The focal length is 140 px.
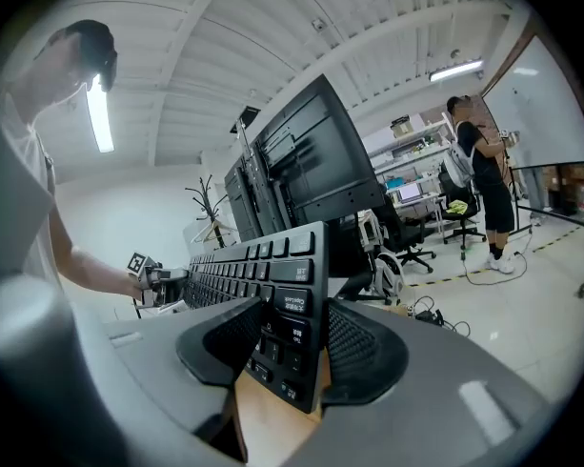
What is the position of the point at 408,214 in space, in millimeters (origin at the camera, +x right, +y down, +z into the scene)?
(2118, -335, 2190)

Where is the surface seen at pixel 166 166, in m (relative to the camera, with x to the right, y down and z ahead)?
(-2.167, -1.155, 1.864)

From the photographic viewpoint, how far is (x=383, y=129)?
96.06 inches

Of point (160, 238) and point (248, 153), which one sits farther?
point (160, 238)

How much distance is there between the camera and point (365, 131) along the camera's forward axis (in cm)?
260.1

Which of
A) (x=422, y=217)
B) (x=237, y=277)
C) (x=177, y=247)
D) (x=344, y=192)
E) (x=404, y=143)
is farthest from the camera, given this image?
(x=404, y=143)

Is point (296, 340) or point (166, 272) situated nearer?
point (296, 340)

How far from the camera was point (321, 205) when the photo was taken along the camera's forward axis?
0.62 m

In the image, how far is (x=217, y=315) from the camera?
71 mm

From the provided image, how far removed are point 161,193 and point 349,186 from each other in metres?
2.64

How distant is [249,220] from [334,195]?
74.5 cm

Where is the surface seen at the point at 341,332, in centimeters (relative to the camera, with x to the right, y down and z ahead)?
(3.0, 6.1, 7.6)

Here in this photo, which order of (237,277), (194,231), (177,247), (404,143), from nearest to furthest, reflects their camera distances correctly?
(237,277)
(194,231)
(177,247)
(404,143)

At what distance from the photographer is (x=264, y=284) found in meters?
0.11

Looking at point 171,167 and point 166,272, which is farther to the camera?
point 171,167

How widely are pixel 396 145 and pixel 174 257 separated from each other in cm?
430.8

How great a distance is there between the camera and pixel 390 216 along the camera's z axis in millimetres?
1376

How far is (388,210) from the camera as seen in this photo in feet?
4.42

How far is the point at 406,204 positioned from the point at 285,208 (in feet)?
7.24

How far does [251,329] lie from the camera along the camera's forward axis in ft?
0.30

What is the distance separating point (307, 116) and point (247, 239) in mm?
985

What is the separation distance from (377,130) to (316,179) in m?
3.31

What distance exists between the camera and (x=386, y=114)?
214.0 cm
